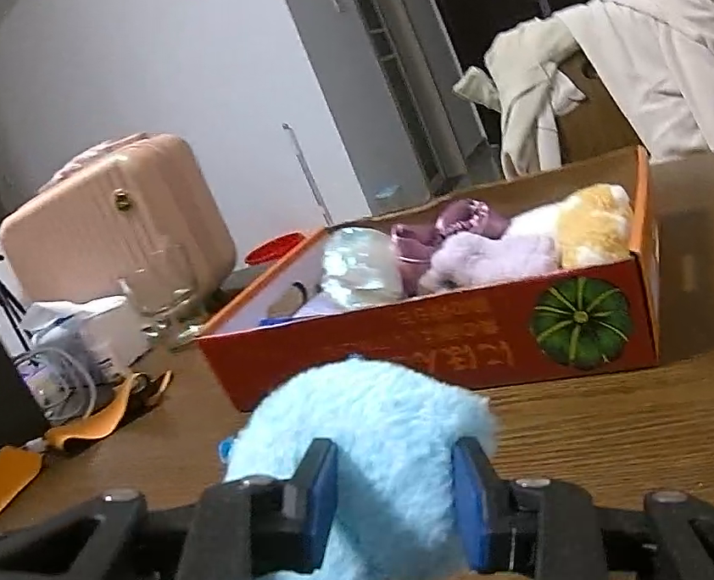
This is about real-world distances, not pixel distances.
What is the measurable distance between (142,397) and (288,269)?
0.629 ft

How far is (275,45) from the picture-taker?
2850mm

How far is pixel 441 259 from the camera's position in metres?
0.458

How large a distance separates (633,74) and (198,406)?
95.5cm

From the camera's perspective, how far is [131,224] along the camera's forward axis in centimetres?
75.5

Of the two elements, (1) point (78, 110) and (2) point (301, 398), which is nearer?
(2) point (301, 398)

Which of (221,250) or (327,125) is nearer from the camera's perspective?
(221,250)

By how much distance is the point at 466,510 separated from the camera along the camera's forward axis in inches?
4.33

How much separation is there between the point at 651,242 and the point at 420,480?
305 millimetres

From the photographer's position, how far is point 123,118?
335.0 cm

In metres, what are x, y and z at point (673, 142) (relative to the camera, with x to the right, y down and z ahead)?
(0.564, -0.270, 1.010)

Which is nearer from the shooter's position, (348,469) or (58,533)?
(58,533)

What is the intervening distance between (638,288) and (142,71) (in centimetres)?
336.9

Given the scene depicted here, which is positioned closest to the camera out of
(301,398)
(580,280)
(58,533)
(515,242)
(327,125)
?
(58,533)

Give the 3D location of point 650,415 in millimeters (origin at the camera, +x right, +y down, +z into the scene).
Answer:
(148, 63, 291)

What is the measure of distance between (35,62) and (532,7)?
3.503 metres

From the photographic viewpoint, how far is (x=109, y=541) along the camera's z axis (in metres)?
0.077

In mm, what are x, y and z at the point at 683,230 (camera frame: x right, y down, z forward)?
(265, -50, 466)

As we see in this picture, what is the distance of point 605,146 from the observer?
1.121 metres

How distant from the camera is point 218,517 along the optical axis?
8.5cm

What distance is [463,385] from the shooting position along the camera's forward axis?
0.385 m

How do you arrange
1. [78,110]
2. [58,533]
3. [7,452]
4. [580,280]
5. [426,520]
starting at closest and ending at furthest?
[58,533], [426,520], [580,280], [7,452], [78,110]

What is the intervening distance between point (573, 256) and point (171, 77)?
10.275ft
